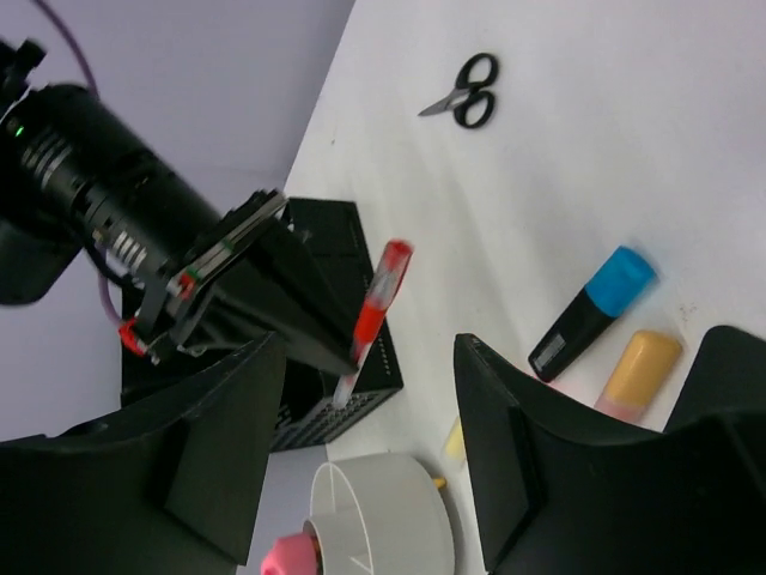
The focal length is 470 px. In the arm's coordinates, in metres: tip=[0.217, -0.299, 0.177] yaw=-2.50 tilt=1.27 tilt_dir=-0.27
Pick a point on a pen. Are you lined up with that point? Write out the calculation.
Pen: pixel (395, 260)
Where the gripper would land if it went straight down: (702, 320)
Error right in the image ≈ -0.018 m
Error up in the image ≈ 0.028 m
Image right, in the arm's axes = (cos(yaw), sin(yaw)) = (cos(-2.50), sin(-2.50)) = (-0.801, -0.598)
Image up, in the arm's axes = (-sin(yaw), cos(yaw)) = (0.598, -0.801)
Move = error right * image right + error up * image up = -0.018 * (-0.801, -0.598) + 0.028 * (0.598, -0.801) = (0.031, -0.012) m
New position = tip + move = (0.217, -0.299) + (0.031, -0.012) = (0.248, -0.311) m
Length of the move = sqrt(0.031^2 + (-0.012)^2) = 0.033 m
Lined up (within 0.02 m)? 0.033 >= 0.02, so no
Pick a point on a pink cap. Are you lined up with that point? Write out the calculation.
Pink cap: pixel (291, 556)
Where the gripper would land if it went straight down: (702, 320)
Error right in the image ≈ -0.236 m
Error up in the image ≈ -0.206 m
Image right, in the arm's axes = (cos(yaw), sin(yaw)) = (cos(-2.50), sin(-2.50)) = (-0.801, -0.598)
Image up, in the arm's axes = (-sin(yaw), cos(yaw)) = (0.598, -0.801)
Move = error right * image right + error up * image up = -0.236 * (-0.801, -0.598) + (-0.206) * (0.598, -0.801) = (0.066, 0.306) m
New position = tip + move = (0.217, -0.299) + (0.066, 0.306) = (0.283, 0.007) m
Length of the move = sqrt(0.066^2 + 0.306^2) = 0.313 m
Lined up (within 0.02 m)? 0.313 >= 0.02, so no
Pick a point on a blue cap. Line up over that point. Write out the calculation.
Blue cap: pixel (624, 276)
Where the gripper would land if it went straight down: (702, 320)
Error right in the image ≈ -0.033 m
Error up in the image ≈ 0.022 m
Image right, in the arm's axes = (cos(yaw), sin(yaw)) = (cos(-2.50), sin(-2.50)) = (-0.801, -0.598)
Image up, in the arm's axes = (-sin(yaw), cos(yaw)) = (0.598, -0.801)
Move = error right * image right + error up * image up = -0.033 * (-0.801, -0.598) + 0.022 * (0.598, -0.801) = (0.040, 0.002) m
New position = tip + move = (0.217, -0.299) + (0.040, 0.002) = (0.257, -0.297) m
Length of the move = sqrt(0.040^2 + 0.002^2) = 0.040 m
Lined up before moving (within 0.02 m)? 0.040 >= 0.02, so no
